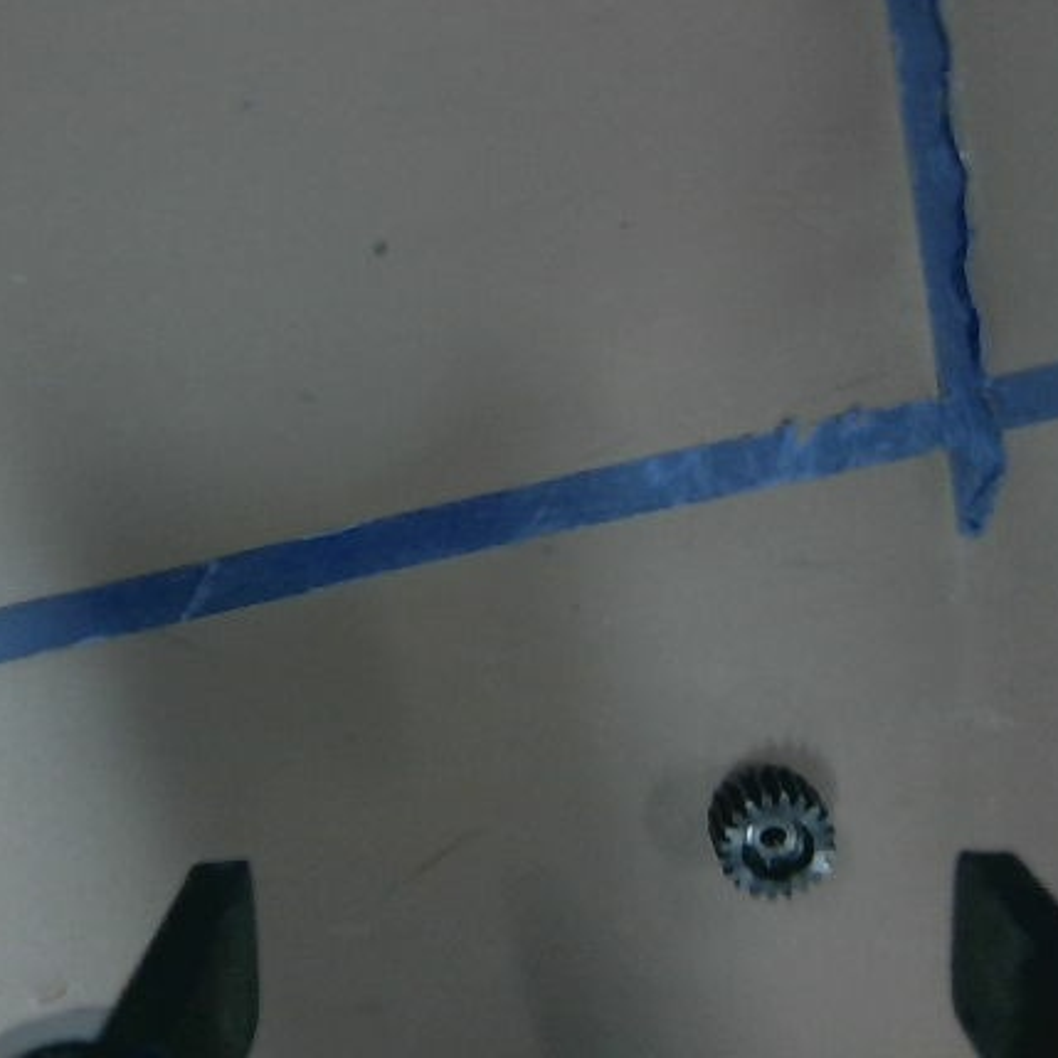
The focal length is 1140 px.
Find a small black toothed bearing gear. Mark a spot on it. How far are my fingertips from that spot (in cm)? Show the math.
Where the fingertips would meet: at (595, 879), depth: about 16.0 cm
Small black toothed bearing gear: at (773, 829), depth: about 19.7 cm
Ahead = object depth - fingertip depth = 19.7 - 16.0 = 3.7 cm
Right of the fingertips: about 3.3 cm
Down from the fingertips: about 0.5 cm
Total distance = sqrt(ahead^2 + right^2 + down^2) = sqrt(3.7^2 + 3.3^2 + 0.5^2) = 5.0 cm
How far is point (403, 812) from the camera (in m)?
0.195
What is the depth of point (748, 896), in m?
0.199
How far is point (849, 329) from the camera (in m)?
0.177
